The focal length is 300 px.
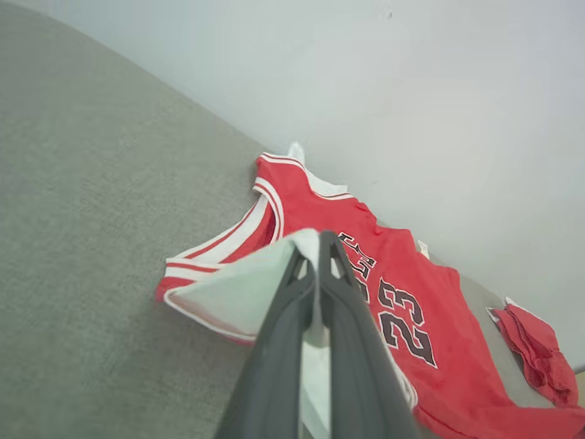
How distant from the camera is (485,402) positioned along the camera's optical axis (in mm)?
292

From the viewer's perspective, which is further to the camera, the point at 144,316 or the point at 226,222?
the point at 226,222

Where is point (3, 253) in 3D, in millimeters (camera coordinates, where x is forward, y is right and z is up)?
(177, -169, -20)

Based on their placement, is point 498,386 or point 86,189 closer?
point 86,189

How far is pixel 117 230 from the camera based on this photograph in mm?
223

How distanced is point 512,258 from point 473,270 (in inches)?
4.14

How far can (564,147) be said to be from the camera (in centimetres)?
57.7

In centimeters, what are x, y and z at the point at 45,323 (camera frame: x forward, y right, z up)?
(16.8, -13.9, -5.8)

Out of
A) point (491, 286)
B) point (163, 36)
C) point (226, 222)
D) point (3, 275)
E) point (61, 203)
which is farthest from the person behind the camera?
point (491, 286)

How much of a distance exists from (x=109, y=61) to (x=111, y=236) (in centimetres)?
27.5

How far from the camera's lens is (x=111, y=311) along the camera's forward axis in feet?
0.62

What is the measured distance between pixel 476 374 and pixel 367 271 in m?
0.17

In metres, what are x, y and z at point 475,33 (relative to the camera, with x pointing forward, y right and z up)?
(0.479, 0.308, 0.316)

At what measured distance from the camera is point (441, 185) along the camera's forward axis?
64.8 cm

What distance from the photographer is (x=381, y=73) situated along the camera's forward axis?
528 millimetres

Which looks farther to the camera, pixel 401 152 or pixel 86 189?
pixel 401 152

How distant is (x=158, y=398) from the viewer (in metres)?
0.17

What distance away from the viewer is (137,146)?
0.29 metres

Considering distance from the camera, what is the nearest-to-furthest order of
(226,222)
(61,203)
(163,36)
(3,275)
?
(3,275) → (61,203) → (226,222) → (163,36)

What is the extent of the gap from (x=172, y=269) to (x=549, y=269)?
100.3 centimetres

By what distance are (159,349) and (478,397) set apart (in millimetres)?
326

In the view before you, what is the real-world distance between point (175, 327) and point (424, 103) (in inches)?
22.23

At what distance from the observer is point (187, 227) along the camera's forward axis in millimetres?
258
